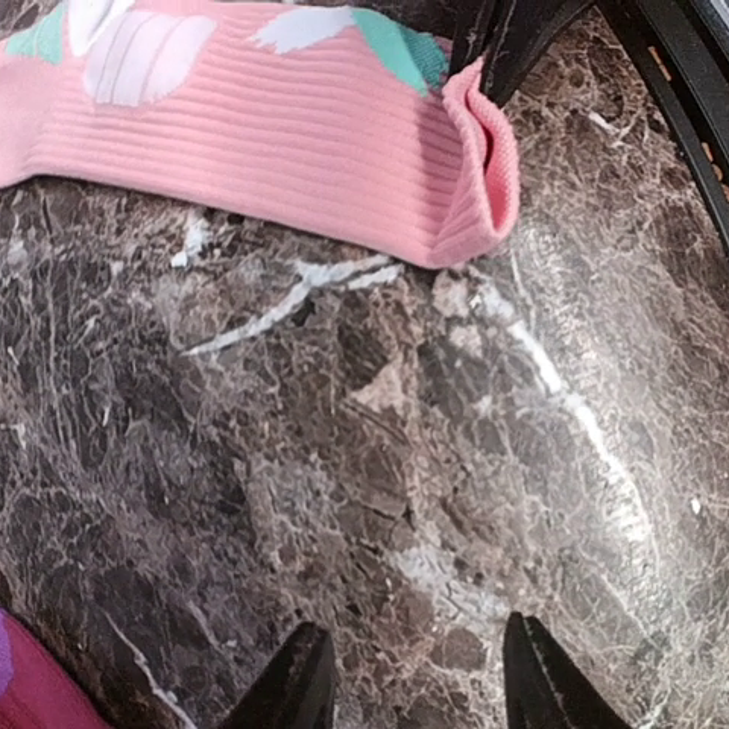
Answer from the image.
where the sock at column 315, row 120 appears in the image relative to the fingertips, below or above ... Above.
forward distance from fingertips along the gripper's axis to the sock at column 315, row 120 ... 10.5 cm.
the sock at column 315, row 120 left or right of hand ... Left.
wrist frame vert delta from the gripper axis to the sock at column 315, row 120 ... Up 9.7 cm.
